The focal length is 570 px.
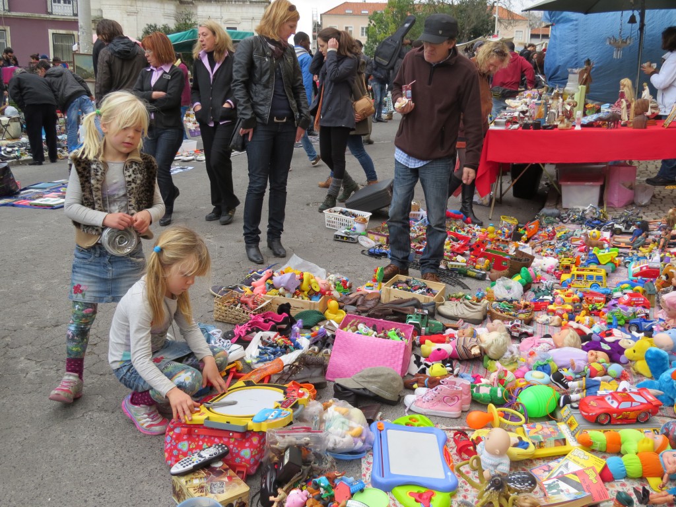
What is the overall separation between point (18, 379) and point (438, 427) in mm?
2405

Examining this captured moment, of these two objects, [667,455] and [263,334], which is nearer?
[667,455]

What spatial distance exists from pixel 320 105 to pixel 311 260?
2463 mm

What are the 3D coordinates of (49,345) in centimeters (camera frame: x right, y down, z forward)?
(-188, 60, 371)

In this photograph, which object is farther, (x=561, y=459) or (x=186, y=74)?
(x=186, y=74)

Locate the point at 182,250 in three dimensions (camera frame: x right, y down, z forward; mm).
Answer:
(-719, -14, 2645)

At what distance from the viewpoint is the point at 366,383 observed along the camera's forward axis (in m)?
3.12

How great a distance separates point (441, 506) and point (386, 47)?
417 inches

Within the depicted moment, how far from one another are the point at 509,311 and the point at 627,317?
81 cm

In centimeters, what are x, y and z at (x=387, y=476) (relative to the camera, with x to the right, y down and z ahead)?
(21, 94, 241)

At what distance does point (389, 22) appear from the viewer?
2031 inches

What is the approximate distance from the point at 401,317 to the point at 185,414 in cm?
190

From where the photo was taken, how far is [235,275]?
16.1 ft

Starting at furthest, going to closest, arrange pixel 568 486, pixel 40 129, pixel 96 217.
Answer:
pixel 40 129, pixel 96 217, pixel 568 486

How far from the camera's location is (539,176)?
25.9ft

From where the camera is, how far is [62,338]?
12.5 feet

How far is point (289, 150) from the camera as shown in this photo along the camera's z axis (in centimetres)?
518

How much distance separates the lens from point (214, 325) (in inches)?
156

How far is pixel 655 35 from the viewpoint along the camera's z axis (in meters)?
12.6

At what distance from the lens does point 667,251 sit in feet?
16.9

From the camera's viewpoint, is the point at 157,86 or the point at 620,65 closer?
the point at 157,86

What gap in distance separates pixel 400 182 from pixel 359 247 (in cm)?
129

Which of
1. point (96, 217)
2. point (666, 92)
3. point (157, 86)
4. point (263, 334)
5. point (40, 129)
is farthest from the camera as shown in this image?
point (40, 129)
